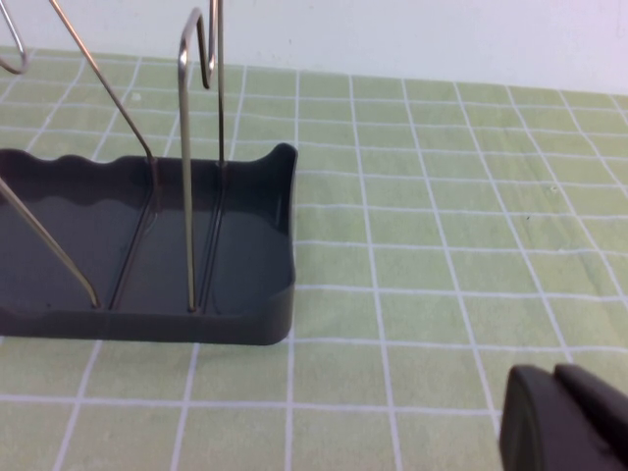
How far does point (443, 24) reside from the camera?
1.698ft

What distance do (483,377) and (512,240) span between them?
0.115 metres

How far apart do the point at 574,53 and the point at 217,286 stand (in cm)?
39.7

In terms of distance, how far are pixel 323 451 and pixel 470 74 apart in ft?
1.318

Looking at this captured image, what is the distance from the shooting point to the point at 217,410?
0.270m

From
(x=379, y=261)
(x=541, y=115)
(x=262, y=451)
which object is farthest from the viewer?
(x=541, y=115)

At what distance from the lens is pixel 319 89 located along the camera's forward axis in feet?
1.681

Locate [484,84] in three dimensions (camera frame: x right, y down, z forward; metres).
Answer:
(0.155, -0.148, 0.541)

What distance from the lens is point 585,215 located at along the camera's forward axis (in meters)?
0.405

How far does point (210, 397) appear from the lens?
10.84 inches

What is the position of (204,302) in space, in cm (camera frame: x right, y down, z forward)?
(-5.8, 2.9, 31.9)

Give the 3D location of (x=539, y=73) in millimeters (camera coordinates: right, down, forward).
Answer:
(205, -158, 542)

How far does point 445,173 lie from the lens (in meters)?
0.431

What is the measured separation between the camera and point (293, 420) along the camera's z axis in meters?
0.270

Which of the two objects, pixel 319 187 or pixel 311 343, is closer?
pixel 311 343

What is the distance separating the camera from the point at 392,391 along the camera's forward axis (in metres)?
0.286

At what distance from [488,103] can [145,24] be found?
1.015 feet

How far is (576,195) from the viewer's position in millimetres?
421

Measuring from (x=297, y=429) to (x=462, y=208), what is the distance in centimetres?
20.2

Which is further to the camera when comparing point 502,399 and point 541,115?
point 541,115

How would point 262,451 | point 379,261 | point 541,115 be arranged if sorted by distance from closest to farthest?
point 262,451, point 379,261, point 541,115

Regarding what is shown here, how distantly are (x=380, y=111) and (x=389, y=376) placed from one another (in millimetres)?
267
